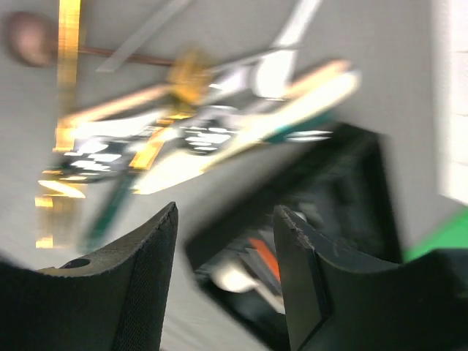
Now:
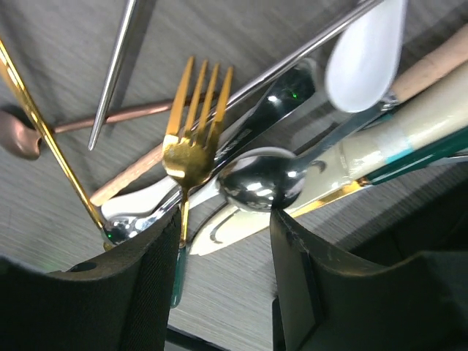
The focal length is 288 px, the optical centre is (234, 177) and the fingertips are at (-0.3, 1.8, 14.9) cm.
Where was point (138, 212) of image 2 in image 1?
[114, 136]
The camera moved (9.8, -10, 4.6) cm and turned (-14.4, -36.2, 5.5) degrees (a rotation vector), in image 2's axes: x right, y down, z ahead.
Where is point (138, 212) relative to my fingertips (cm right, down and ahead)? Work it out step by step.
Same point in image 1: (114, 136)
Lens distortion: small
Corrected for the turn = (114, 136) rotated by (14.4, 36.2, -5.5) degrees = (296, 63)
Disparity in x = 296 − 138 = 158 px
Pixels from centre = 296 − 234 = 62 px
Depth = (focal length × move right − pixels from centre × move ahead) ÷ disparity = (288 × 9.8 − 62 × 4.6) ÷ 158 = (2822.4 − 285.2) ÷ 158 = 2537.2 ÷ 158 = 16.1 cm
Right of the camera = (x − centre x) × depth ÷ focal length = (138 − 234) × 16.1 ÷ 288 = -5.4 cm
Down from the camera = (y − centre y) × depth ÷ focal length = (212 − 177) × 16.1 ÷ 288 = 2.0 cm
Offset = (right, down, depth) − fingertips = (-5.4, 2.0, 16.1) − (-0.3, 1.8, 14.9) = (-5.1, 0.2, 1.2) cm
Would closing now pinch that exact spot? no
